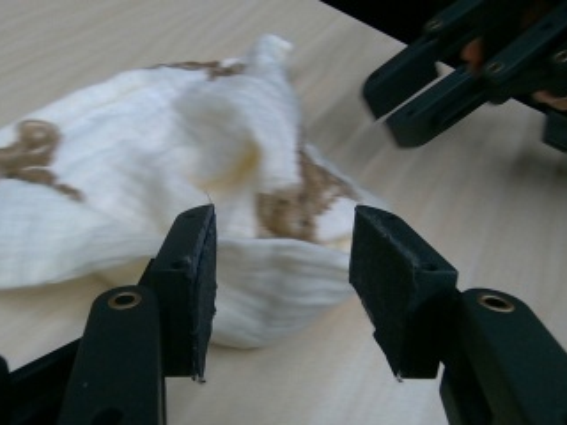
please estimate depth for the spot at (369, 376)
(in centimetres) 17.4 cm
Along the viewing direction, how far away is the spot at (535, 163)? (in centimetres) 29.0 cm
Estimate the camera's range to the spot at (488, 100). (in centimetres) 17.1 cm
